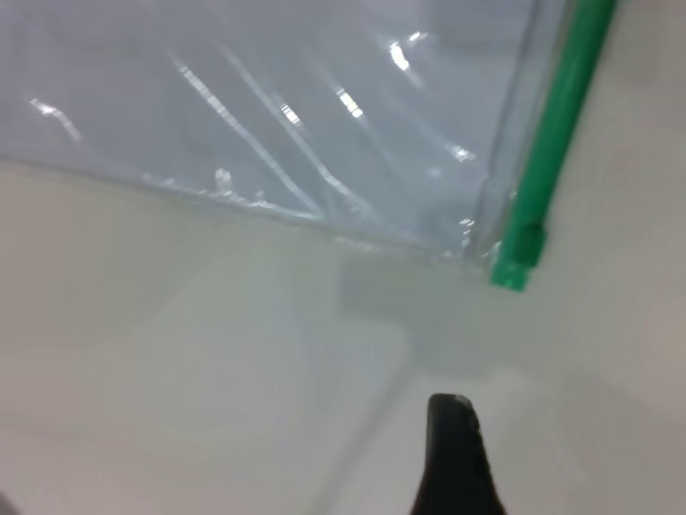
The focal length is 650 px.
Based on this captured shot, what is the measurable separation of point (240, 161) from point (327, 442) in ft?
0.323

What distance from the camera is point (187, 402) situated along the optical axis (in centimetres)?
22.3

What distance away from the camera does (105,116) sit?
19.4cm

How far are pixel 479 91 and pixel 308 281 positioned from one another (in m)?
0.075

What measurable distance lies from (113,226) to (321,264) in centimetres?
6.6

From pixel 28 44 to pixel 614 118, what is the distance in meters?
0.166

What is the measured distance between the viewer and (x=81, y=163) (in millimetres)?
200

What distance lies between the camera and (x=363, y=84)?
18.2 cm

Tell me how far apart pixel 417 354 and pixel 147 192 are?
0.098 metres

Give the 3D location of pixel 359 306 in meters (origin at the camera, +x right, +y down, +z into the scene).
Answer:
(0.007, 0.014, 0.204)

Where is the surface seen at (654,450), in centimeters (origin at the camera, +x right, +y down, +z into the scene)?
(10.0, 5.9, 20.8)

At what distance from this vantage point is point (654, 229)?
186mm

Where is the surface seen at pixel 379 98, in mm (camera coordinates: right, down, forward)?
(12, -46, 182)

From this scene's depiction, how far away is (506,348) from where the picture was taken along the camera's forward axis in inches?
7.98

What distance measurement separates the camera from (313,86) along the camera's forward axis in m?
0.184

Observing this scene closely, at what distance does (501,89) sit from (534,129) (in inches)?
0.56

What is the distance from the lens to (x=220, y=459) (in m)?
0.228

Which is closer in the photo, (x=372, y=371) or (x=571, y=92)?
(x=571, y=92)

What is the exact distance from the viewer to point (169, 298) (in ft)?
0.691

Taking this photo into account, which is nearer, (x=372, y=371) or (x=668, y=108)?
(x=668, y=108)
